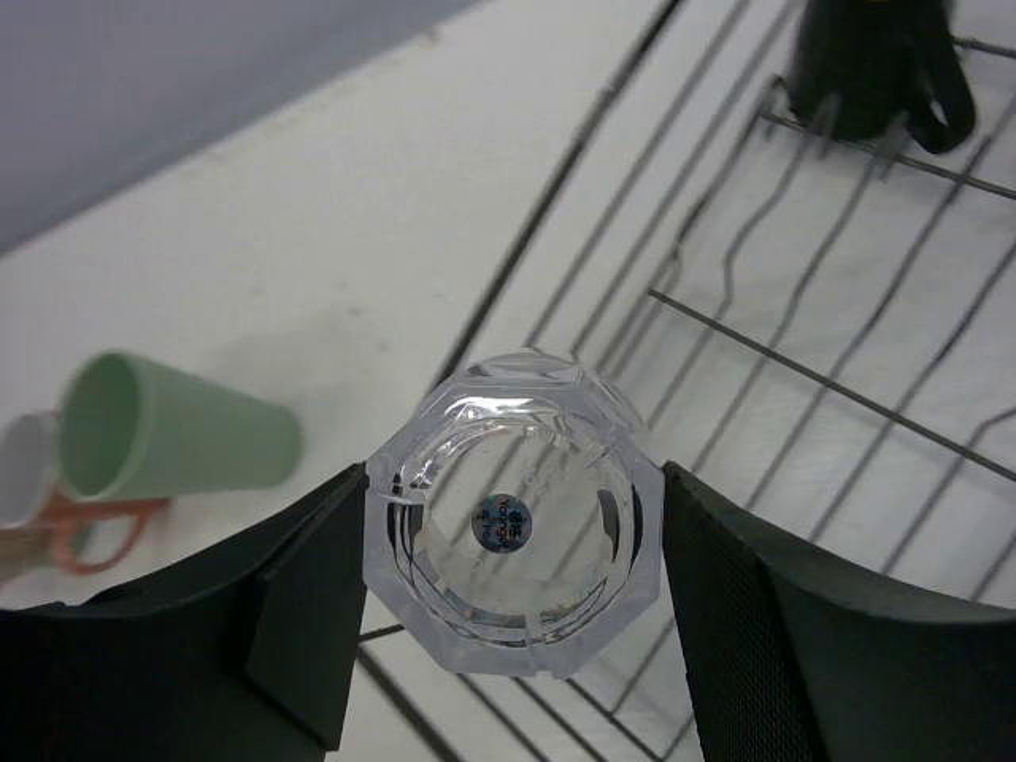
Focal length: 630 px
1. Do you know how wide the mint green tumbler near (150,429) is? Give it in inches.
about 2.9 inches
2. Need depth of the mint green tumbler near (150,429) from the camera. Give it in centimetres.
about 32.8 centimetres
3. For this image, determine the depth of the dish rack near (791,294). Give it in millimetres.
about 320 millimetres
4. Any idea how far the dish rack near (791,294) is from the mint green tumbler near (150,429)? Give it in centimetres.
about 34.3 centimetres
